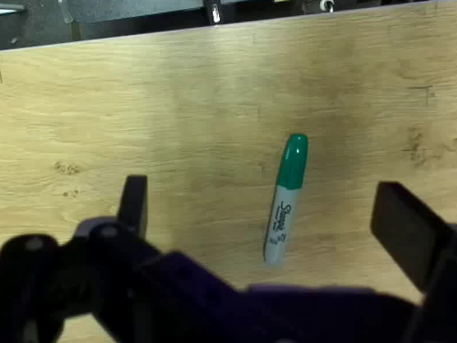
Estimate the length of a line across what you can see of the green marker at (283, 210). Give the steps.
Actual span ≈ 13.8 cm
Edges: (273, 264), (299, 133)
Span in the image = √((299 - 273)² + (264 - 133)²) = 134 px
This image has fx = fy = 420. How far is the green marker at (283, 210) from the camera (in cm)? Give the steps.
Distance from the camera = focal length · actual span / span in the image = 420 · 13.8 / 134 = 43.3 cm
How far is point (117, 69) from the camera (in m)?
0.393
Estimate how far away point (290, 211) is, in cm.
41.2
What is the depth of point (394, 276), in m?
0.449
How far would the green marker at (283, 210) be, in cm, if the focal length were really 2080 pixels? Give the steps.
Distance from the camera = focal length · actual span / span in the image = 2080 · 13.8 / 134 = 214.2 cm
